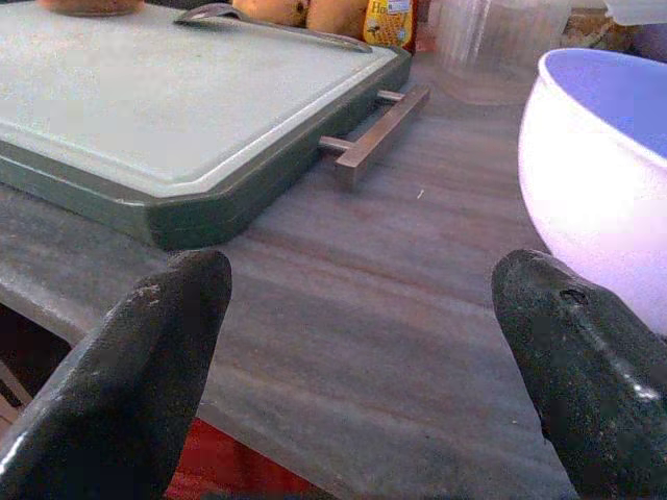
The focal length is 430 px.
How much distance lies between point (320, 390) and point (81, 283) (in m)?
0.10

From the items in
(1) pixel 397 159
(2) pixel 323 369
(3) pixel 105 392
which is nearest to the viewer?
(3) pixel 105 392

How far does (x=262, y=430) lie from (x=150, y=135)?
150mm

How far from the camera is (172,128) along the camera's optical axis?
209mm

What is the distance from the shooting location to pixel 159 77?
268mm

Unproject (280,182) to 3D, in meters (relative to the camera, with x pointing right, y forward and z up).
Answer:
(-0.027, 0.203, 0.032)

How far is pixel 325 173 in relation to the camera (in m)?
0.22

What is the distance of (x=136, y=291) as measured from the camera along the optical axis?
2.89 inches

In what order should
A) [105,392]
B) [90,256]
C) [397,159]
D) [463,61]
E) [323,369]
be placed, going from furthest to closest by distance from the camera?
[463,61] > [397,159] > [90,256] > [323,369] > [105,392]

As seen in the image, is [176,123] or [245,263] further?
[176,123]

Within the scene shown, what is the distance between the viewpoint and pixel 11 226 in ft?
0.57

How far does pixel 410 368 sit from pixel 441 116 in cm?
21.7

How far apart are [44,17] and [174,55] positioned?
0.528 feet

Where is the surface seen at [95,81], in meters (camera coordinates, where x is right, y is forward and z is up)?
(-0.147, 0.253, 0.102)

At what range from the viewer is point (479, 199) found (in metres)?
0.21

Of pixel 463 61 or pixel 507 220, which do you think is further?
pixel 463 61

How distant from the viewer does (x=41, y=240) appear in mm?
170

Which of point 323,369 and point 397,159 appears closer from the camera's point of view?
point 323,369

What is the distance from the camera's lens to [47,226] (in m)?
0.18

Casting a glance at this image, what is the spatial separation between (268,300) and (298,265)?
0.02m

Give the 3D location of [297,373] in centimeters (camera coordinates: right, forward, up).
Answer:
(-1.3, 13.1, -3.9)

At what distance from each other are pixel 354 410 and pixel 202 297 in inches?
2.47

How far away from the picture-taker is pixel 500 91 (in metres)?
0.32
